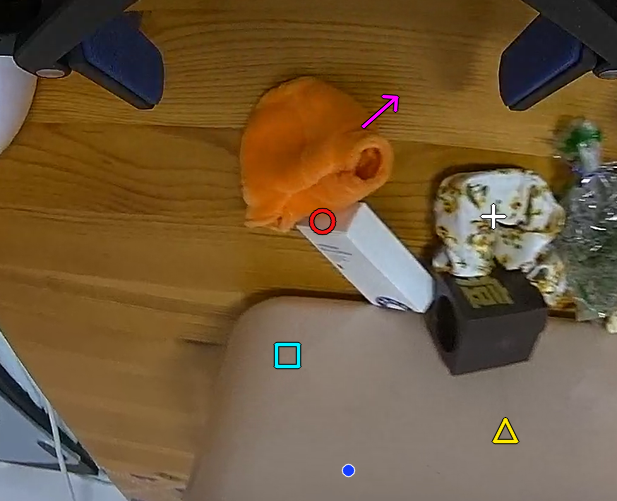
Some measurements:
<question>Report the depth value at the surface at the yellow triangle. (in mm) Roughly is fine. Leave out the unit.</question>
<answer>204</answer>
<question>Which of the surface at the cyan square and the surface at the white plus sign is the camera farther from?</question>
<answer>surface at the cyan square</answer>
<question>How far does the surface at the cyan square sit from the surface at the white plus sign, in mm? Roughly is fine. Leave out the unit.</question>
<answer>108</answer>
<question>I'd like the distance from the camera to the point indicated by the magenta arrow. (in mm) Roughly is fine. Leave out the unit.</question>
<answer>189</answer>
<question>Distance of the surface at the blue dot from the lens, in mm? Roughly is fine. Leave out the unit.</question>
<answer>191</answer>
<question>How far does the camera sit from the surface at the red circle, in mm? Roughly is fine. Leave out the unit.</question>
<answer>211</answer>
